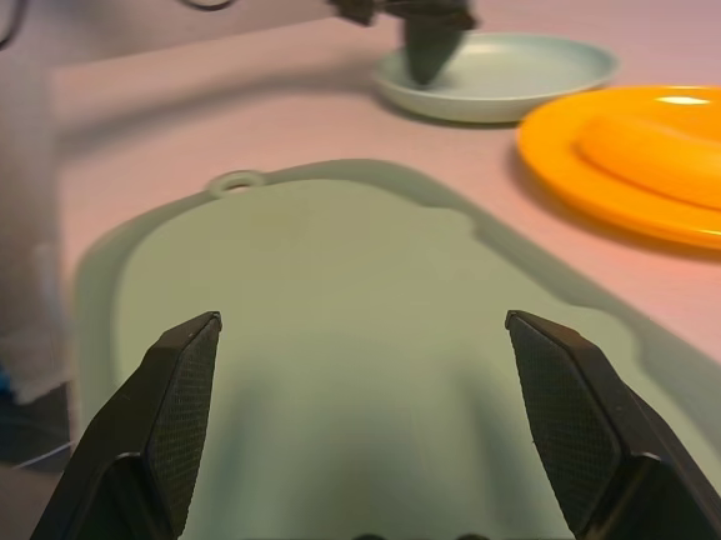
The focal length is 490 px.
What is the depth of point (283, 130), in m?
0.358
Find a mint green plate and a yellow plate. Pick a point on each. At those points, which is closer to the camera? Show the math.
Mint green plate: pixel (500, 75), depth: about 39.6 cm
Yellow plate: pixel (695, 111), depth: about 31.0 cm
Compare the depths: 31.0 < 39.6
Closer: yellow plate
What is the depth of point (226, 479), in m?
0.151
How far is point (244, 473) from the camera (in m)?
0.152
